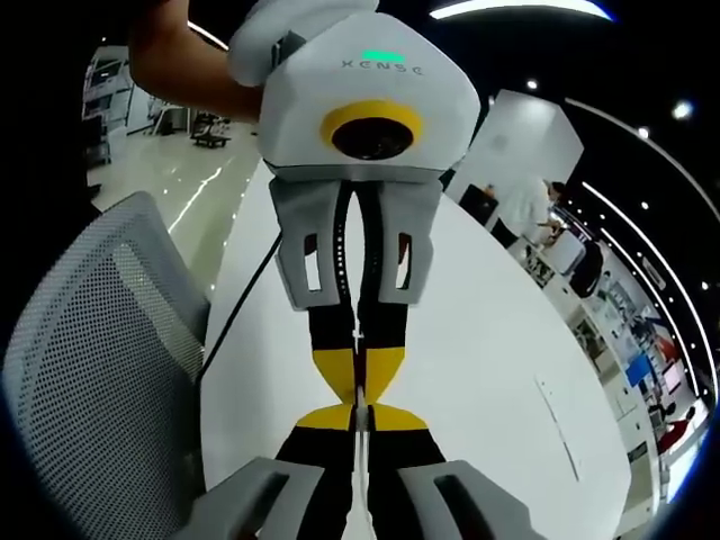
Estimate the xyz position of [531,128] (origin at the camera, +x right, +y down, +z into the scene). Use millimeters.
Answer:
(1885, -1747, 1635)

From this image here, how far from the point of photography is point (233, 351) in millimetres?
223

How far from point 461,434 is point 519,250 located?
8.312ft

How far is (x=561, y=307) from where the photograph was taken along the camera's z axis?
1.629 m

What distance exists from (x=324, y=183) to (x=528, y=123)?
2.987 metres

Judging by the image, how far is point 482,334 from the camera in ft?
1.386

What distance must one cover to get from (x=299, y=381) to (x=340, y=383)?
117 mm

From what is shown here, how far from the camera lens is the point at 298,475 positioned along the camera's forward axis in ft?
0.157

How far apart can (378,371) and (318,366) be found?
0.036m

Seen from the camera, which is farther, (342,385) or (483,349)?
(483,349)

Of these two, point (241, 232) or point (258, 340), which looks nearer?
point (258, 340)

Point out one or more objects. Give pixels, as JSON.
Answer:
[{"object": "dark cable", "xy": [240, 304]}, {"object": "bag", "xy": [360, 407]}]

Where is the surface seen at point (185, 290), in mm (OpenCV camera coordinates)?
(-208, 4, 227)

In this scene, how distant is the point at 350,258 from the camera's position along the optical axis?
43.3 centimetres

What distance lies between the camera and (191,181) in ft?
6.785

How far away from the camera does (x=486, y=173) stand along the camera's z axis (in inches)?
85.65

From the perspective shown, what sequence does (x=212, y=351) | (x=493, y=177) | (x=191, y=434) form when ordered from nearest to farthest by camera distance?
1. (x=191, y=434)
2. (x=212, y=351)
3. (x=493, y=177)

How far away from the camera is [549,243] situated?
1.831 meters
